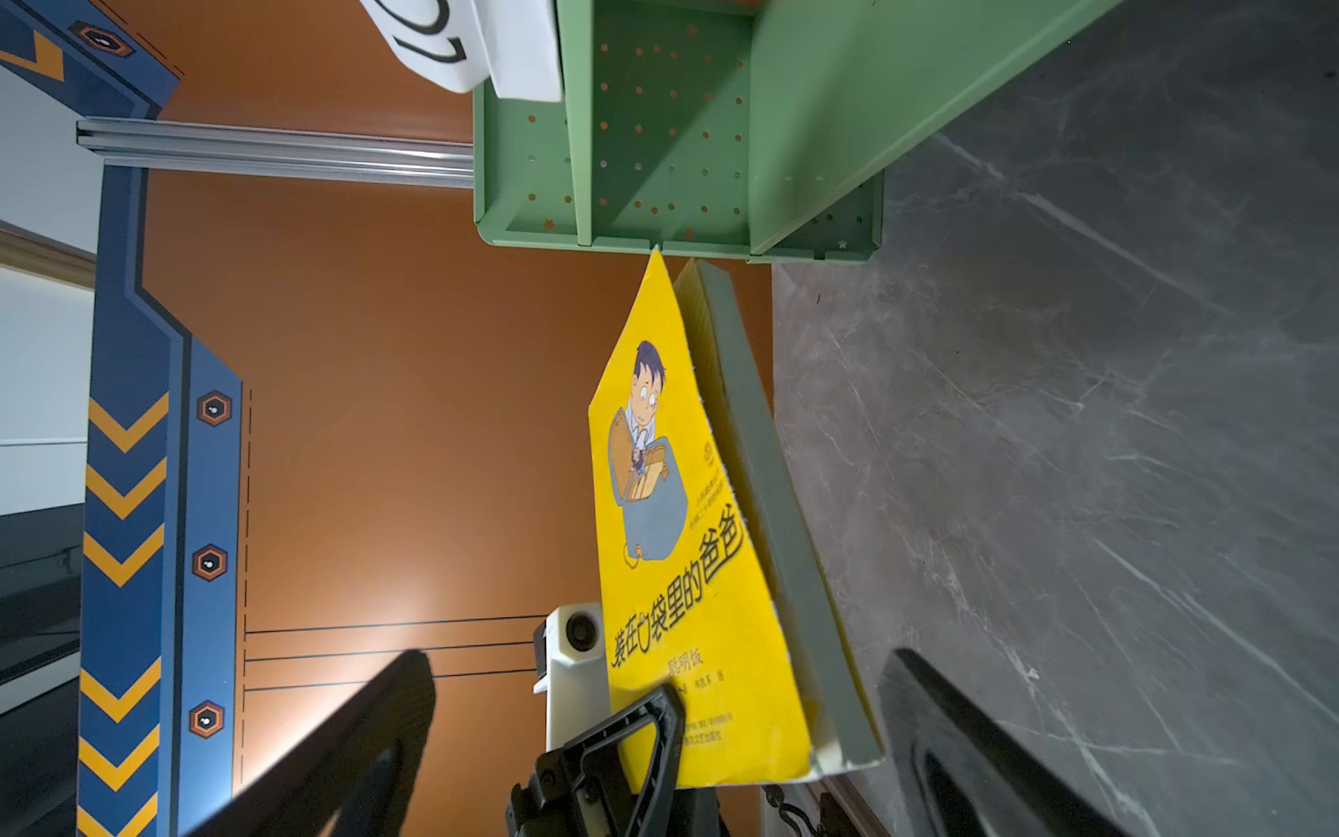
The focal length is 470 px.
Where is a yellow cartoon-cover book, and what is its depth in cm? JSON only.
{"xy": [694, 635], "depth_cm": 19.1}
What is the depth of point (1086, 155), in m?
0.253
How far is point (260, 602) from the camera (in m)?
0.653
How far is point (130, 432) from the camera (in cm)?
63.7
